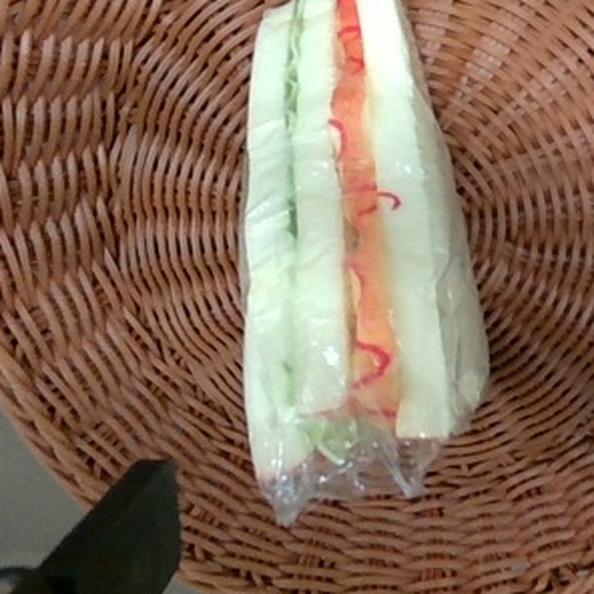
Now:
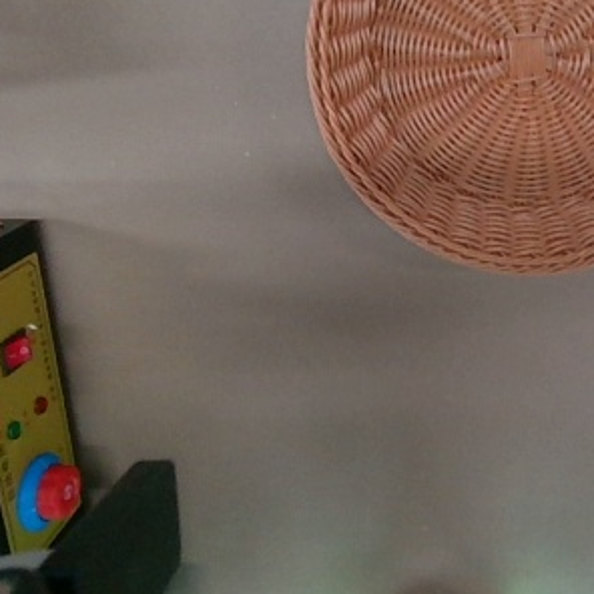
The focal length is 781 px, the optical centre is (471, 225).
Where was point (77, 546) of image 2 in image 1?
on the gripper
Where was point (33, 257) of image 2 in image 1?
out of view
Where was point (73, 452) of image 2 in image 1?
out of view
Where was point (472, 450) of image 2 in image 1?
out of view
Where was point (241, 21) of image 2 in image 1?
out of view
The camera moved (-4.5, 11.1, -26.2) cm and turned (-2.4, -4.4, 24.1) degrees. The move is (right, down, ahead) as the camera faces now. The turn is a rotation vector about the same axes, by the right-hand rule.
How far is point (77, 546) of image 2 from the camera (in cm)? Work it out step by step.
Same point in image 1: it moves with the camera, so can't triangulate
Estimated depth ≈ 11.6 cm
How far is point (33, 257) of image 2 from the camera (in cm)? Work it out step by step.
Same point in image 1: out of view, so can't triangulate
Estimated depth ≈ 59.6 cm
